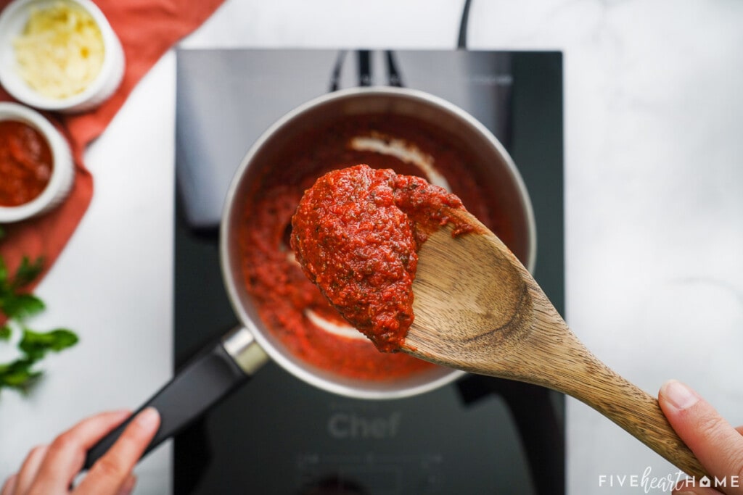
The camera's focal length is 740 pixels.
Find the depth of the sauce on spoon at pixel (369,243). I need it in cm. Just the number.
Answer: 33.5
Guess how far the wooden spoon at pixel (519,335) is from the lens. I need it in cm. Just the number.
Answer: 34.9
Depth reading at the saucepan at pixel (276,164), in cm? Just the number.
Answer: 44.3
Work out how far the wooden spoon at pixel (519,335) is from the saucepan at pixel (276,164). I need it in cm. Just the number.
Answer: 18.3
